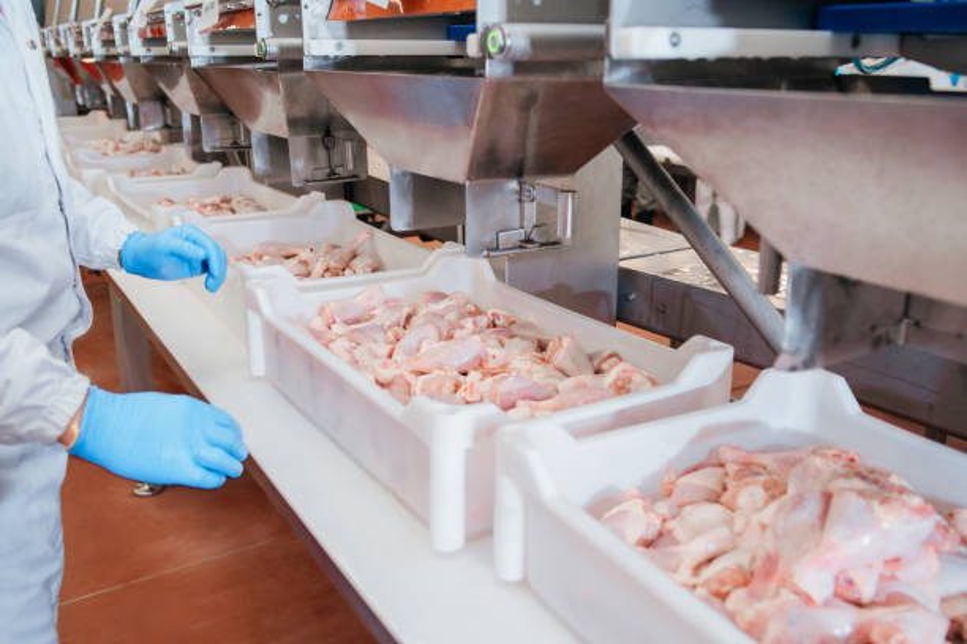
The vector from the metal clamp at (533, 224) to the blue latex glove at (160, 439) has a length of 0.54 m.
Relative to the camera, the metal clamp at (533, 224) sits at a depth of 1.66 m.
The distance between the lens and the steel pipe at (703, 240) is 1.58 m.
The steel pipe at (703, 240) and the point at (705, 114) are 0.45 m apart.
The point at (896, 258) and the point at (466, 515) sit about 0.56 m from each other.
The z-distance from the camera to the blue latex glove at (160, 439) is 1.49 m.
Seen from the camera, the point at (771, 76) lies at a depth of 1.24 m.
The point at (705, 114) appears at a camera distance of 1.15 m.
